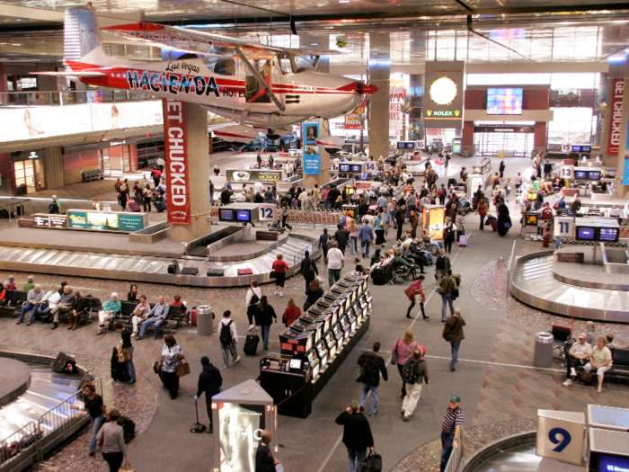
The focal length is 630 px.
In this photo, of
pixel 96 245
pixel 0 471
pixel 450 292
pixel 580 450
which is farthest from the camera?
pixel 96 245

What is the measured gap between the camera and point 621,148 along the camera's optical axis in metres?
29.5

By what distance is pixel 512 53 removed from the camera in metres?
40.4

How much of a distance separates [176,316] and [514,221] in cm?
1766

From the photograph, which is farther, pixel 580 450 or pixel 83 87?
pixel 83 87

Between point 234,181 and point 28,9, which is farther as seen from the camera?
point 234,181

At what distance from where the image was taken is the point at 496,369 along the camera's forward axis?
1176 cm

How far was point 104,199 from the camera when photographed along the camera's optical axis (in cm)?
3409

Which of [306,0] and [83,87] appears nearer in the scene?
[306,0]

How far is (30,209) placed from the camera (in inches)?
1168

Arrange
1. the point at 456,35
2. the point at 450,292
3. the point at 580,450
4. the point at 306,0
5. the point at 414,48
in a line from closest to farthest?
the point at 580,450 < the point at 450,292 < the point at 306,0 < the point at 456,35 < the point at 414,48

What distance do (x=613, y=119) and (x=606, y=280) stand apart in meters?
28.9

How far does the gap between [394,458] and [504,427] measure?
6.40 feet

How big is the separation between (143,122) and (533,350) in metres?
28.2

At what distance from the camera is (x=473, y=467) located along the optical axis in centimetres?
831

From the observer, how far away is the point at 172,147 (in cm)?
1934

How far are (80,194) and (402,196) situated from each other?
1858 cm

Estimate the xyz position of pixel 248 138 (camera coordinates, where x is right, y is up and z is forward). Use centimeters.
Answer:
(-187, 275, 1788)

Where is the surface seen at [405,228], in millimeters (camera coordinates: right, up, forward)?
(3707, 292, 25594)

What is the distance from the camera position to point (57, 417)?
31.5 ft

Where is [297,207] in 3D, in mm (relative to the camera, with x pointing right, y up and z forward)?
(-761, 1317, 28844)

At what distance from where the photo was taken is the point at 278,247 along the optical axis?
20234 millimetres

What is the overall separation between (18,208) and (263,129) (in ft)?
53.9
